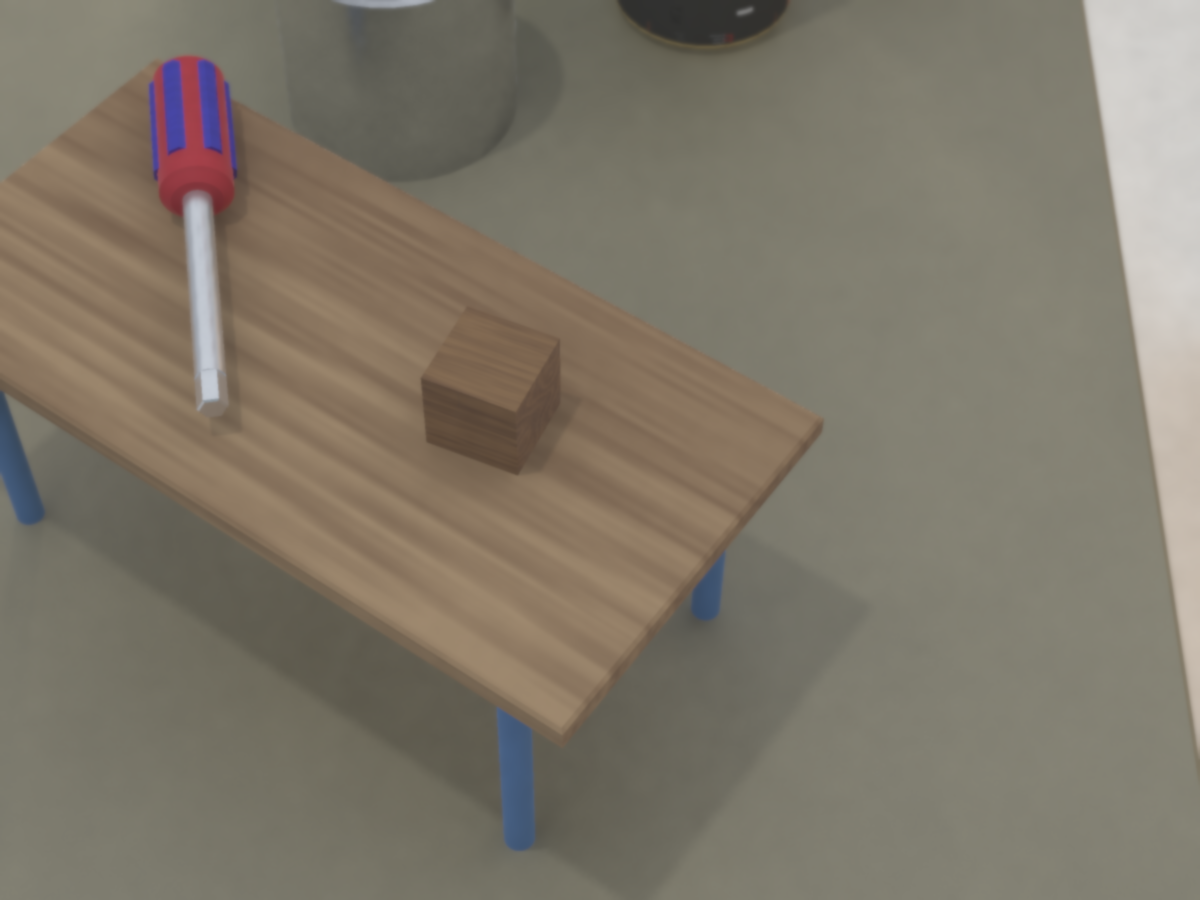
[INFO] estimated depth of the screwdriver at x=197, y=198 (cm): 55.2
[INFO] the screwdriver at x=197, y=198 distance from the block at x=491, y=390 (cm): 11.0
[INFO] the block at x=491, y=390 depth (cm): 49.9
